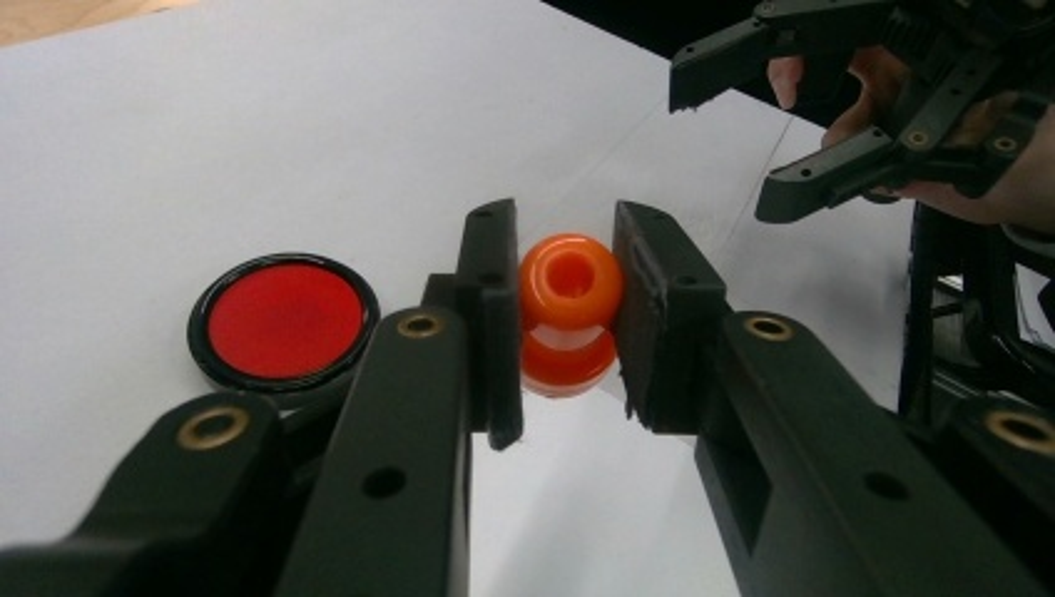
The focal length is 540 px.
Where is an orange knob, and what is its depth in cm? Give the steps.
Position in the image: (568, 267)
Endpoints: (571, 235), (571, 394)
Size in pixels = 394 - 235 = 159 px
True size ~ 3.1 cm
Depth = focal length * true size / size in pixels = 540 * 3.1 / 159 = 10.5 cm
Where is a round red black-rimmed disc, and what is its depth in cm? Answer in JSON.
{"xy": [284, 317], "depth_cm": 20.6}
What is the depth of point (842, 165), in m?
0.17
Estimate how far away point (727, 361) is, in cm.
7.3
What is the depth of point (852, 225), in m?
0.37
